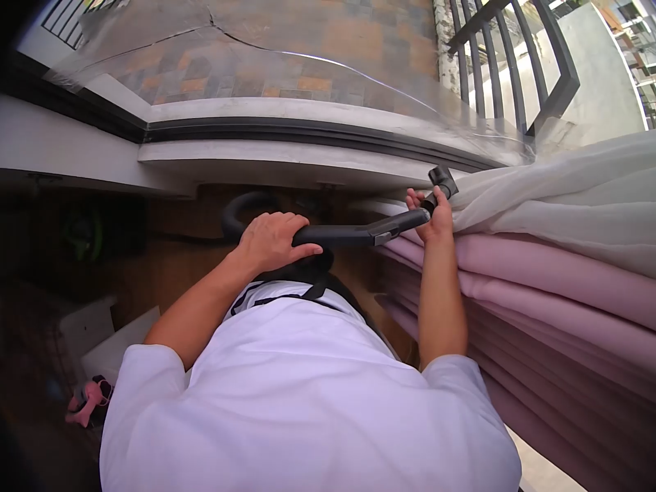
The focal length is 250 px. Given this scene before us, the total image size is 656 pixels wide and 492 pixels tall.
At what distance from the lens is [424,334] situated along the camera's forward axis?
0.40 metres

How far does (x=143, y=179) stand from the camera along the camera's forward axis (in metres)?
0.73

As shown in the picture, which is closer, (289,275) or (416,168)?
(289,275)

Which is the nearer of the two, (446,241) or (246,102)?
(446,241)

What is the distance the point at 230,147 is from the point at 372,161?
0.42m

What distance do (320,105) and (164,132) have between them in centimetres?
51.2

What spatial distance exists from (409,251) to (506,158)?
1.409 ft

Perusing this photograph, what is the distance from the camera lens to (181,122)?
2.072 feet

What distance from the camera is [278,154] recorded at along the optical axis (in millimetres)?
688

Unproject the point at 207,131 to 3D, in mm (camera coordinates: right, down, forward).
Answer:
(-373, -344, 651)

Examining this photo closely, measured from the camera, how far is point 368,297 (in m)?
1.33

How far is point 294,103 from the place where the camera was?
67.3 centimetres

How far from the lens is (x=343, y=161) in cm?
70.8

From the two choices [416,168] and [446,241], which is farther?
[416,168]

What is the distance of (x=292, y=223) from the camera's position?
41.9 centimetres

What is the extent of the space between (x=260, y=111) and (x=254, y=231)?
1.522ft

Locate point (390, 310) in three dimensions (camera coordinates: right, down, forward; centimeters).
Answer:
(31.7, 33.5, 125.1)

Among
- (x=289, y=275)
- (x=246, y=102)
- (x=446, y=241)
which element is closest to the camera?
(x=446, y=241)

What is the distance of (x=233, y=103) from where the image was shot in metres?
0.66

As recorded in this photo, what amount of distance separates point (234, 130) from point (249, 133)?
0.05 metres

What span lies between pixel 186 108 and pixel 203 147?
17.2 centimetres

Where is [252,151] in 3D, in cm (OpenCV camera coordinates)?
(-22.4, -27.3, 67.6)

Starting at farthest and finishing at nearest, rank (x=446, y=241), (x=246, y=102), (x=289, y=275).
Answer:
1. (x=246, y=102)
2. (x=289, y=275)
3. (x=446, y=241)
